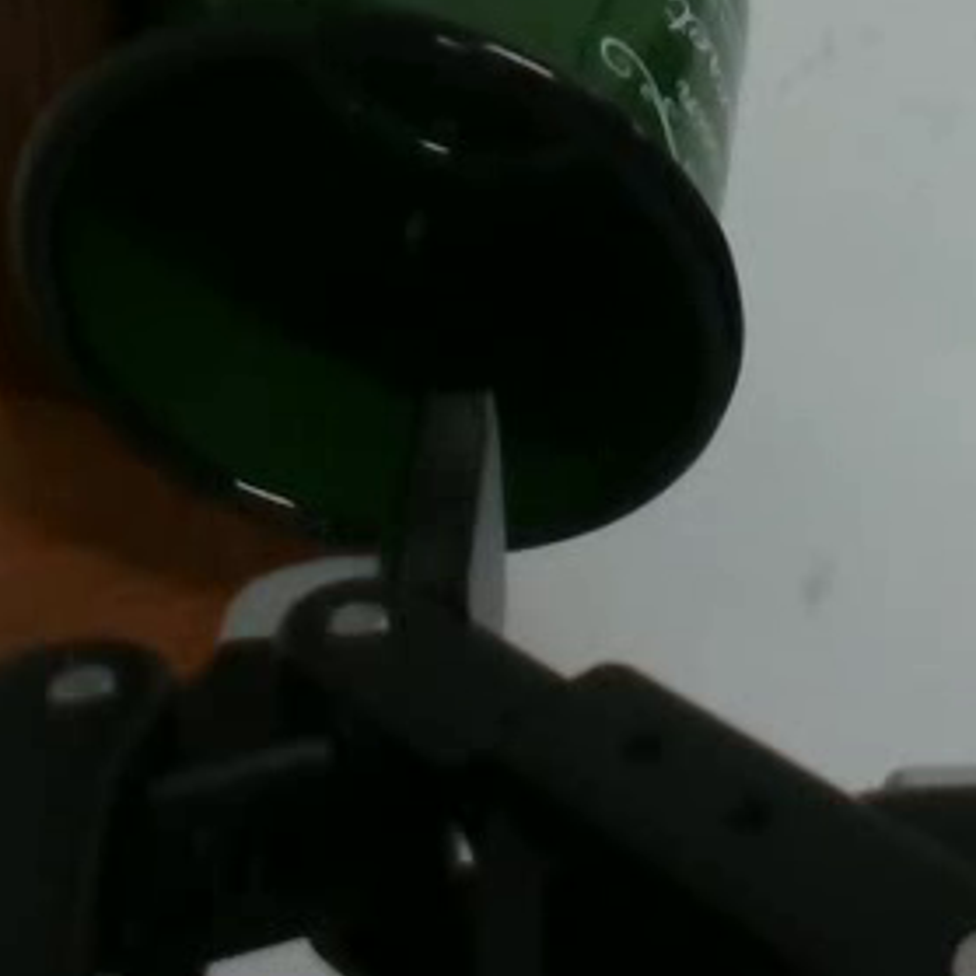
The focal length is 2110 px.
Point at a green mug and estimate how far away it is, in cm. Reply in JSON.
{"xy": [407, 155], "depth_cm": 31.9}
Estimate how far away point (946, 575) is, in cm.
35.9
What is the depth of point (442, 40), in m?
0.23
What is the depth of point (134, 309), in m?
0.28
